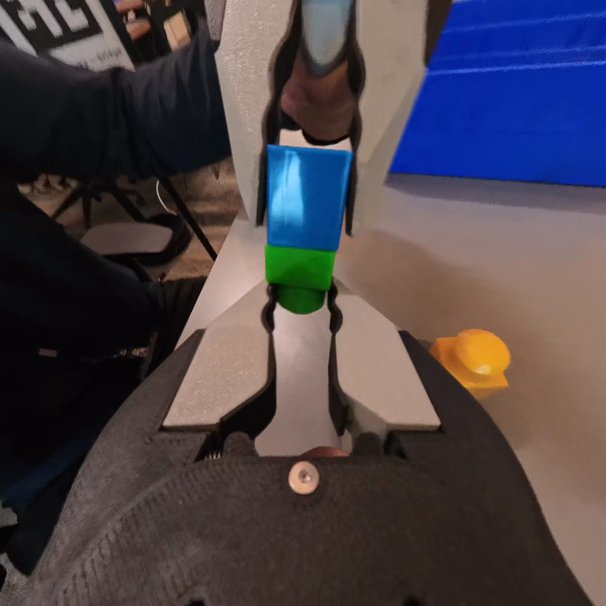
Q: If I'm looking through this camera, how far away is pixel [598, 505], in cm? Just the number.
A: 13.9
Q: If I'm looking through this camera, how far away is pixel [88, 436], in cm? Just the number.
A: 33.6
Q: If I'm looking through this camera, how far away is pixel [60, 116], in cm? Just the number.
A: 26.7
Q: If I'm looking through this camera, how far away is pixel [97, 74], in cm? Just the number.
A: 27.1
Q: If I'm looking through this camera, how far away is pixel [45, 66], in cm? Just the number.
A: 25.6
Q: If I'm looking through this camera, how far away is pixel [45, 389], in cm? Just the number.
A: 28.4
